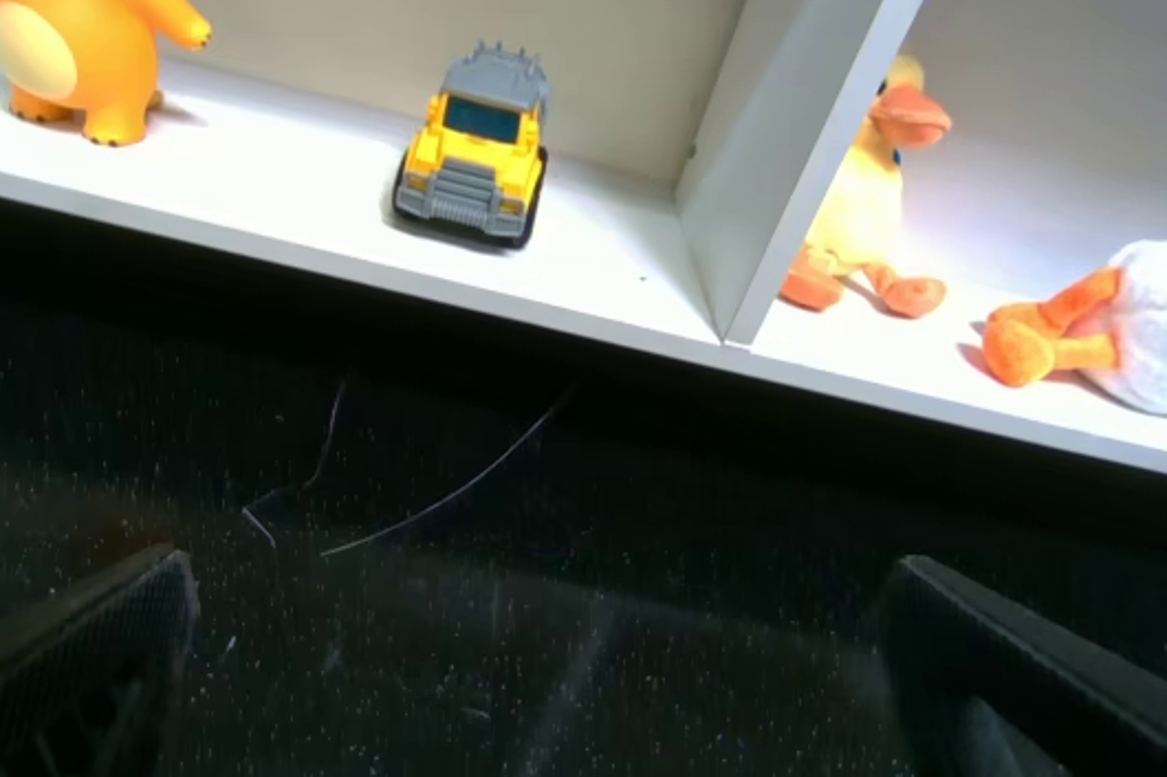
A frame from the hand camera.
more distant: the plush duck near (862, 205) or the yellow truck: The plush duck.
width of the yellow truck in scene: 5 centimetres.
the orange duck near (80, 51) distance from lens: 29 centimetres.
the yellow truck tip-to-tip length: 8 centimetres.
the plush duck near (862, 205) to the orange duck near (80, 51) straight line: 36 centimetres.
